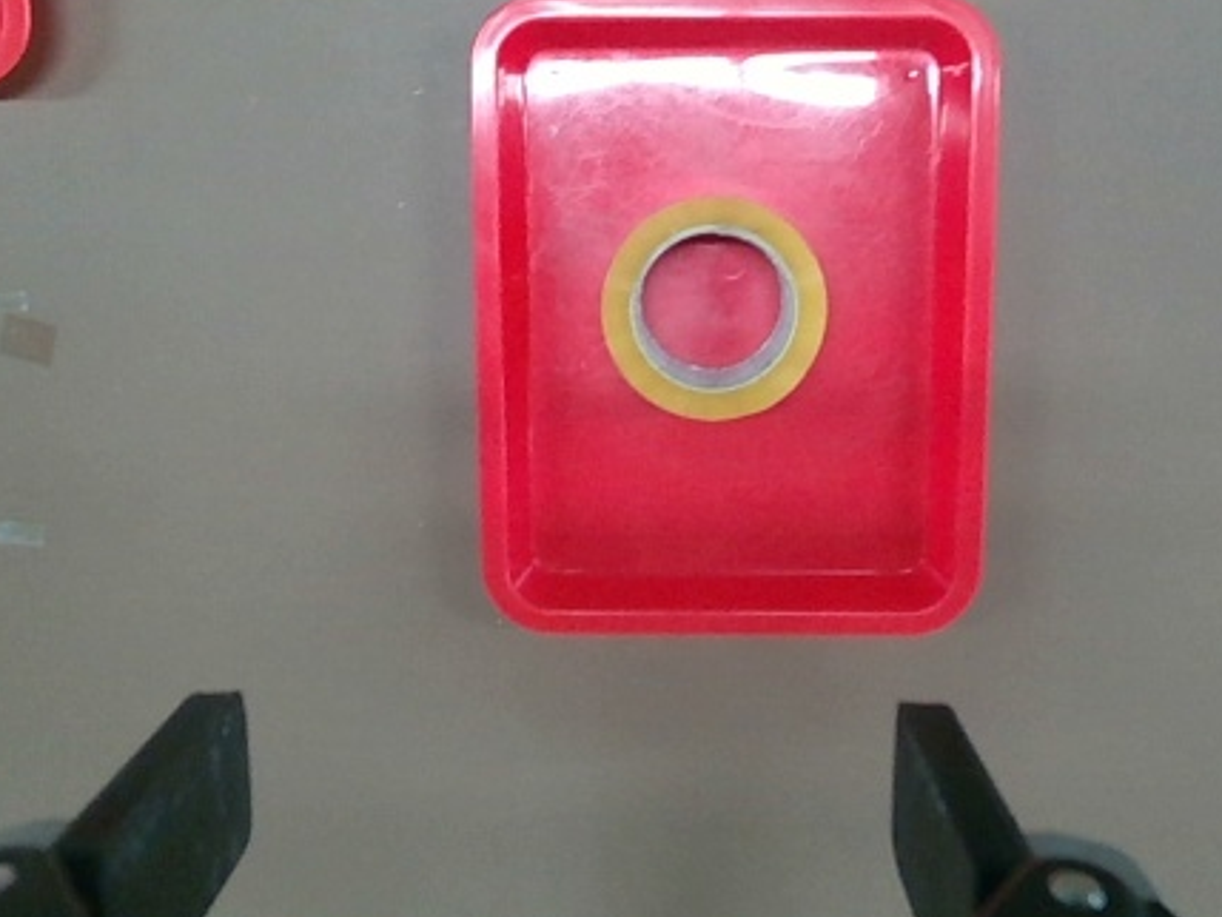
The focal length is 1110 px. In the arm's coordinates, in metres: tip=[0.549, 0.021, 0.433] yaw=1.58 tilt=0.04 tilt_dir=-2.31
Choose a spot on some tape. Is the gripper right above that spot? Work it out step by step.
Tape: at (687, 391)
Going straight down, the gripper lands at: (647, 374)
Offset right in the image: about 0.020 m
Offset up in the image: about -0.009 m
Image right, in the arm's axes = (cos(yaw), sin(yaw)) = (cos(1.58), sin(1.58)) = (-0.009, 1.000)
Image up, in the arm's axes = (-sin(yaw), cos(yaw)) = (-1.000, -0.009)
Move = offset right * image right + offset up * image up = 0.020 * (-0.009, 1.000) + (-0.009) * (-1.000, -0.009) = (0.009, 0.020) m
Goal = tip + move = (0.549, 0.021) + (0.009, 0.020) = (0.558, 0.041) m
Length of the move = sqrt(0.009^2 + 0.020^2) = 0.022 m
Lined up (within 0.02 m)? 0.022 >= 0.02, so no
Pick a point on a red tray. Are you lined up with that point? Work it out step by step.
Red tray: at (676, 494)
Going straight down, the gripper lands at: (647, 374)
Offset right in the image: about 0.014 m
Offset up in the image: about -0.073 m
Image right, in the arm's axes = (cos(yaw), sin(yaw)) = (cos(1.58), sin(1.58)) = (-0.009, 1.000)
Image up, in the arm's axes = (-sin(yaw), cos(yaw)) = (-1.000, -0.009)
Move = offset right * image right + offset up * image up = 0.014 * (-0.009, 1.000) + (-0.073) * (-1.000, -0.009) = (0.073, 0.015) m
Goal = tip + move = (0.549, 0.021) + (0.073, 0.015) = (0.622, 0.036) m
Length of the move = sqrt(0.073^2 + 0.015^2) = 0.075 m
Lined up (within 0.02 m)? 0.075 >= 0.02, so no
